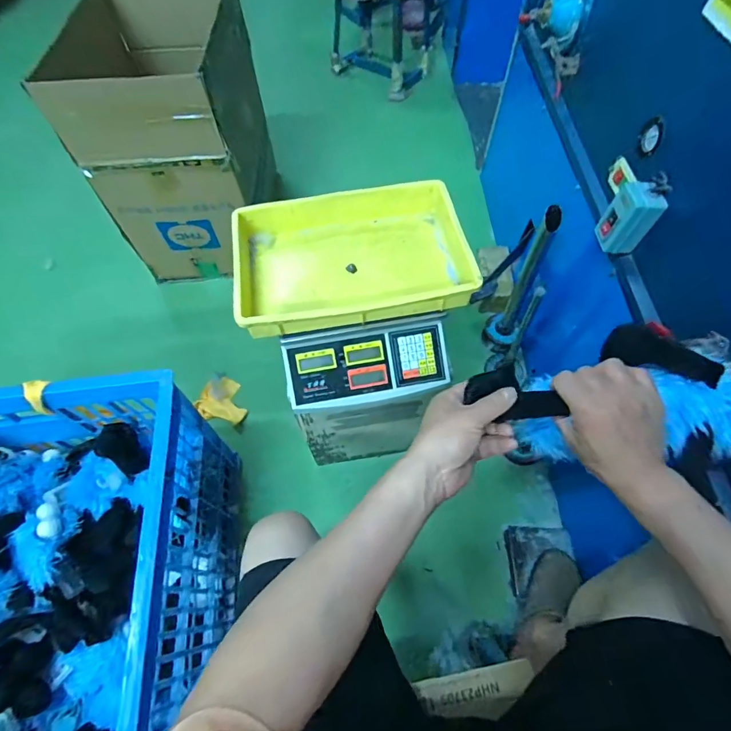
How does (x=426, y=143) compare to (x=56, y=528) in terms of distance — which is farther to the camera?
(x=426, y=143)

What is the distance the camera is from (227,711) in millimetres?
278

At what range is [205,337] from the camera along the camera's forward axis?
1.301 metres

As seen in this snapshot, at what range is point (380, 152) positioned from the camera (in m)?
1.978

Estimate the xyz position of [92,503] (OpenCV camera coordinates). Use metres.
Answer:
(-0.494, 0.251, 0.767)

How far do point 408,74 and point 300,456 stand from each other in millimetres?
1734

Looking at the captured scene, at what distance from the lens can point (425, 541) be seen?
0.929 metres

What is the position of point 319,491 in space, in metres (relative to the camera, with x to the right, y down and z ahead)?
(-0.109, 0.301, 1.006)

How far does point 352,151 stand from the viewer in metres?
1.978

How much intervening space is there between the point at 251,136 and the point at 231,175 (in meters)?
0.221

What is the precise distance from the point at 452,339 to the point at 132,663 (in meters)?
0.934

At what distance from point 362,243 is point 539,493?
0.716m

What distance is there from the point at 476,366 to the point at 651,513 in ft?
2.621

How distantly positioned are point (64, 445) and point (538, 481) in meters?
1.064

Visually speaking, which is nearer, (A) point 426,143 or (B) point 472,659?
(B) point 472,659

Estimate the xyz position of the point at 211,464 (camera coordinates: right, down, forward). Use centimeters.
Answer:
(-31.7, 20.3, 87.0)

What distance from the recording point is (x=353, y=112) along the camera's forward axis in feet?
6.299

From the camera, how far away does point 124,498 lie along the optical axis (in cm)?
77.5

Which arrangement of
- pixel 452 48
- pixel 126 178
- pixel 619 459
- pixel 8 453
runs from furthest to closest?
pixel 452 48, pixel 126 178, pixel 8 453, pixel 619 459

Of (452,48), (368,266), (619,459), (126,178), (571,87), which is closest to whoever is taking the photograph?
(619,459)

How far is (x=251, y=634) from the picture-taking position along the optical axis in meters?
0.310

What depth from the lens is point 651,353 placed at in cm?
44.3

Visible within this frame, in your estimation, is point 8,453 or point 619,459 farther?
point 8,453
